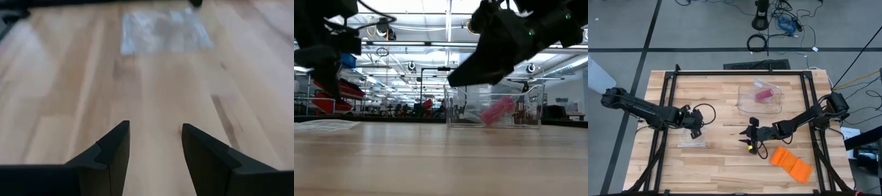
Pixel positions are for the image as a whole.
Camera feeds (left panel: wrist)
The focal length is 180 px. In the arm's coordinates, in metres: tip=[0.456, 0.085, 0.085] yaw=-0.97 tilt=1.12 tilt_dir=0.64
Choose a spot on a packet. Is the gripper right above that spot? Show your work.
Packet: at (164, 26)
Spot straight below the gripper: (159, 178)
Offset right in the picture: about 0.029 m
Offset up in the picture: about 0.287 m
Picture right, in the arm's axes = (cos(yaw), sin(yaw)) = (cos(-0.97), sin(-0.97)) = (0.565, -0.825)
Picture up, in the arm's axes = (-sin(yaw), cos(yaw)) = (0.825, 0.565)
Move = offset right * picture right + offset up * picture up = 0.029 * (0.565, -0.825) + 0.287 * (0.825, 0.565) = (0.253, 0.138) m
Goal = tip + move = (0.456, 0.085) + (0.253, 0.138) = (0.709, 0.223) m
Length of the move = sqrt(0.253^2 + 0.138^2) = 0.288 m
Lined up (within 0.02 m)? 0.288 >= 0.02, so no
